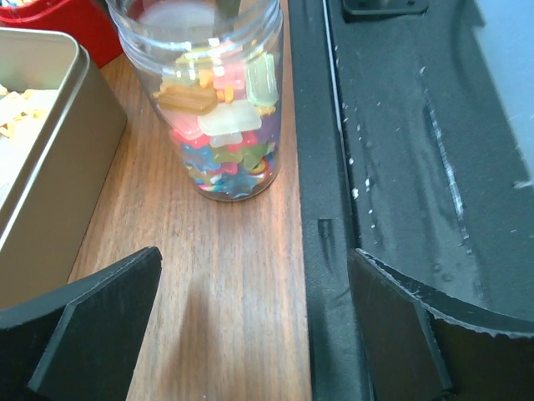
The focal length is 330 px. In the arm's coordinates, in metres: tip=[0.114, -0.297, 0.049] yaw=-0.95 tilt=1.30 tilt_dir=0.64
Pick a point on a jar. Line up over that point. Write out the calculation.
Jar: at (206, 58)
Where the gripper would land: (262, 278)
Offset right in the image ≈ -0.011 m
Offset up in the image ≈ 0.055 m
Image right, in the arm's axes = (cos(yaw), sin(yaw)) = (cos(-0.95), sin(-0.95)) = (0.582, -0.813)
Image up, in the arm's axes = (-sin(yaw), cos(yaw)) = (0.813, 0.582)
Move = offset right × image right + offset up × image up = -0.011 × (0.582, -0.813) + 0.055 × (0.813, 0.582) = (0.038, 0.041) m
Target = tip + move = (0.114, -0.297) + (0.038, 0.041) = (0.152, -0.256) m
Distance to move = √(0.038² + 0.041²) = 0.056 m
Lined up before moving (within 0.02 m)? 0.056 ≥ 0.02, so no
